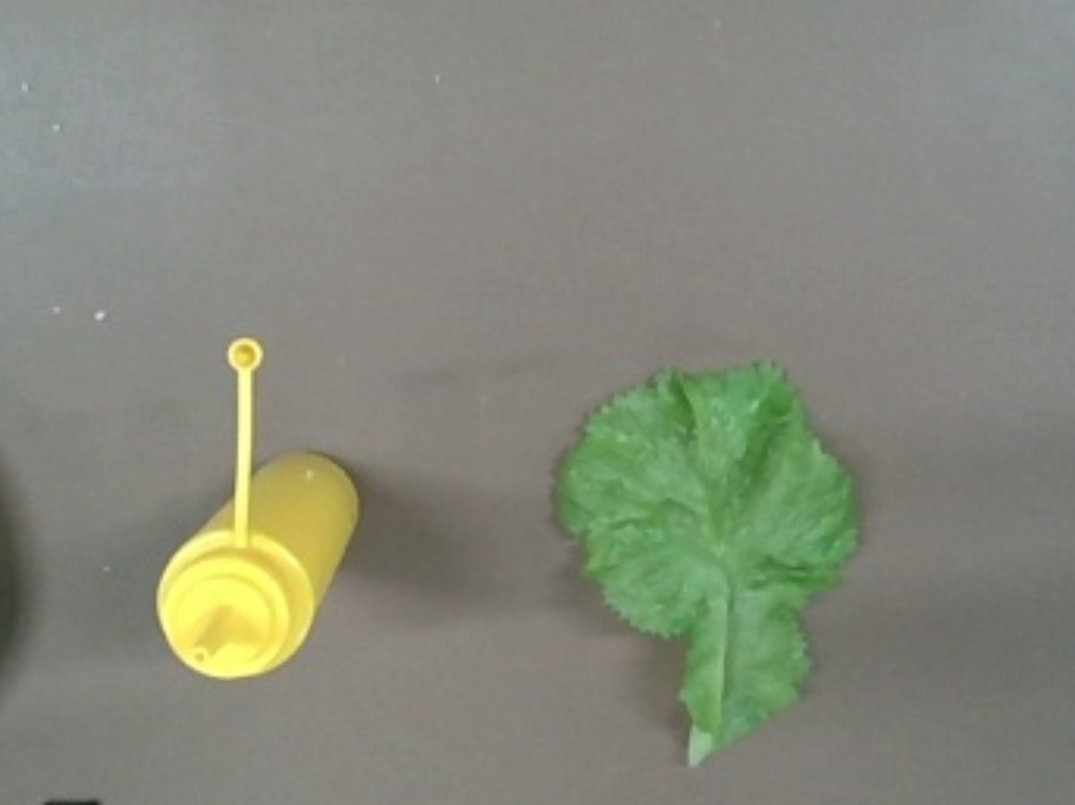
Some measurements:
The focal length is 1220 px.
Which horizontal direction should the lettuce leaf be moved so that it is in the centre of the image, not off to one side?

left

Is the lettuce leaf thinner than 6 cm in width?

No.

